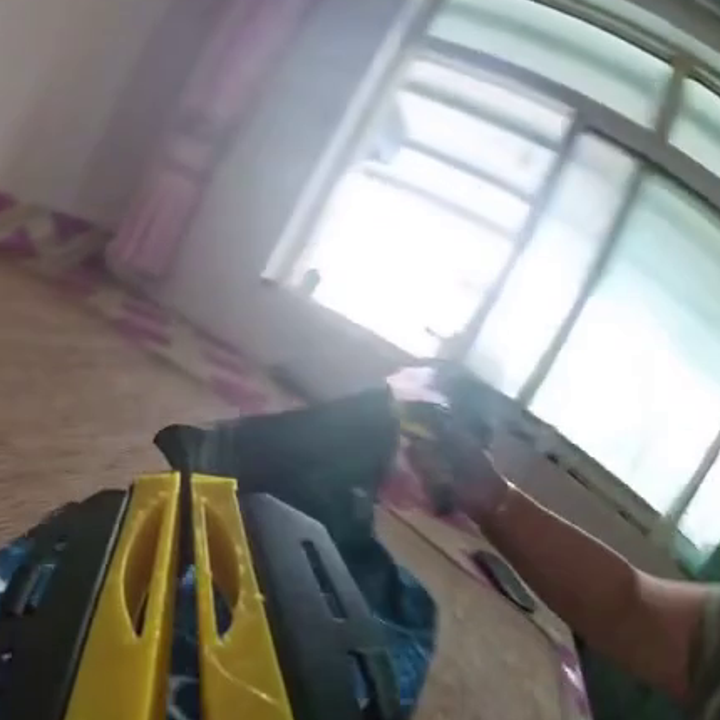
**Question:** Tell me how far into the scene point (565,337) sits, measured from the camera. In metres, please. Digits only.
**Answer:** 2.01

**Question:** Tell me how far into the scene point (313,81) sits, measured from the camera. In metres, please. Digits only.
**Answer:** 2.08

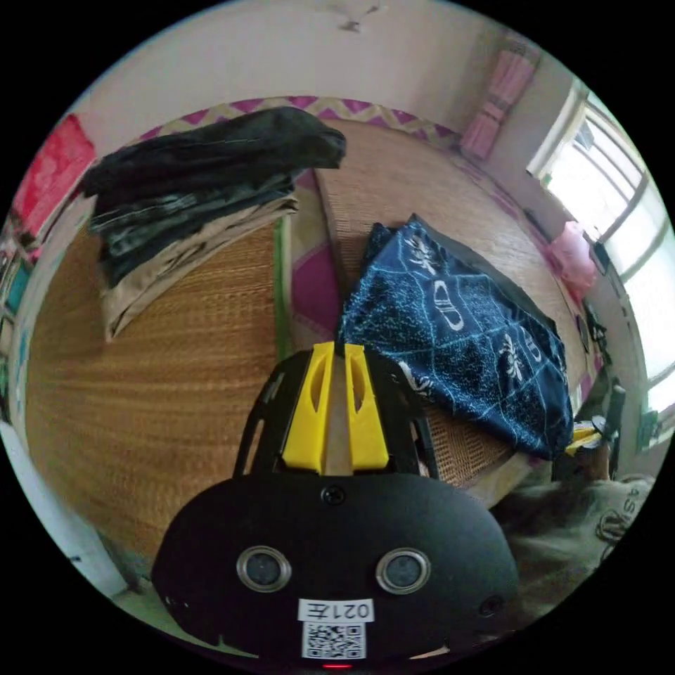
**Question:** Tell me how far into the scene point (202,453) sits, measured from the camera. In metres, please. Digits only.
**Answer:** 0.21

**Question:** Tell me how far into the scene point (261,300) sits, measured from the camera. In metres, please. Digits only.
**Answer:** 0.30

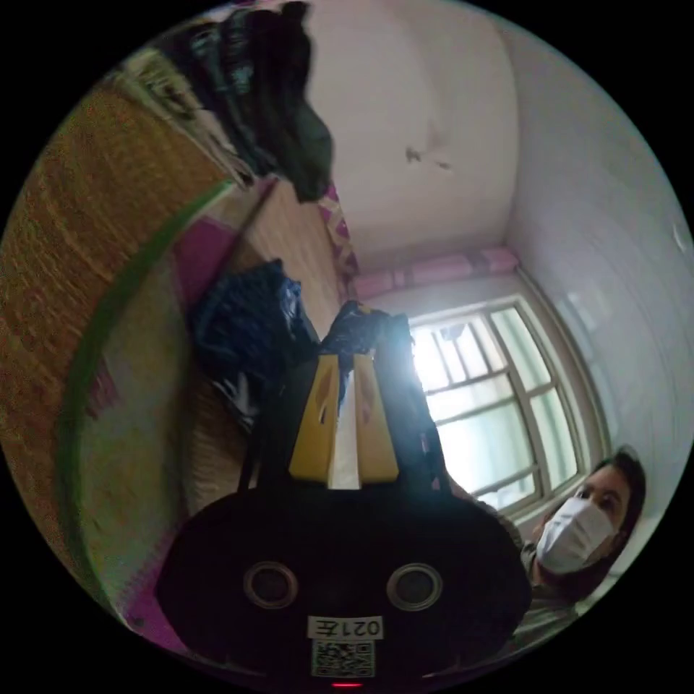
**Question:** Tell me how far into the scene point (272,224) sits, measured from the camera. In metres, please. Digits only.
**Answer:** 0.53

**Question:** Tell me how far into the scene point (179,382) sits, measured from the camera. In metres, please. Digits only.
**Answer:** 0.19

